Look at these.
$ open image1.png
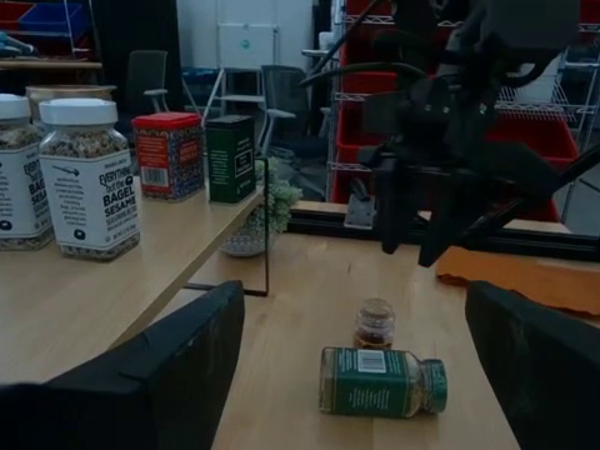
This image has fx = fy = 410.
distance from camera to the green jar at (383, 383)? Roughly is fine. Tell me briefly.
Around 33 centimeters.
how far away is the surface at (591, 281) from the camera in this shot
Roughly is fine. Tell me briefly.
Depth: 55 centimeters.
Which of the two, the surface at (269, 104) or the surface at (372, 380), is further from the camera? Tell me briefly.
The surface at (269, 104) is further.
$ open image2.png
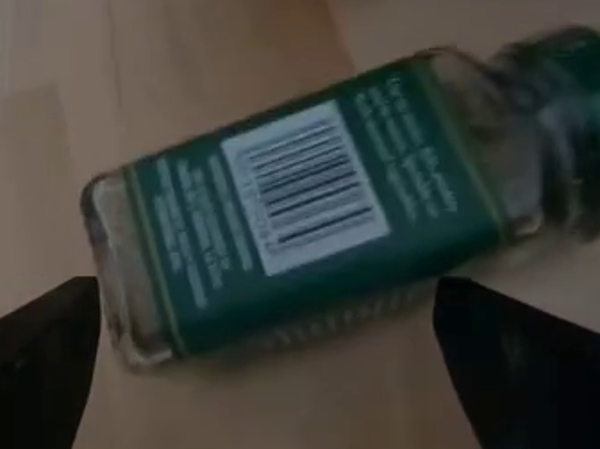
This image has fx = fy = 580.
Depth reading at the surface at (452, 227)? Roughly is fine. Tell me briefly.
It's roughly 10 centimeters from the lens.
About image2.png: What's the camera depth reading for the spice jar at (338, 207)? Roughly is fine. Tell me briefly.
It's about 11 centimeters away.
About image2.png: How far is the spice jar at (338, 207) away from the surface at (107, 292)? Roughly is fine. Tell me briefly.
About 5 centimeters.
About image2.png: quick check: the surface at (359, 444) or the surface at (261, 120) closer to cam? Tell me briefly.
The surface at (261, 120) is closest.
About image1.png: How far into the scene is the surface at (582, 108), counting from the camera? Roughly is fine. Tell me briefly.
Approximately 195 centimeters.
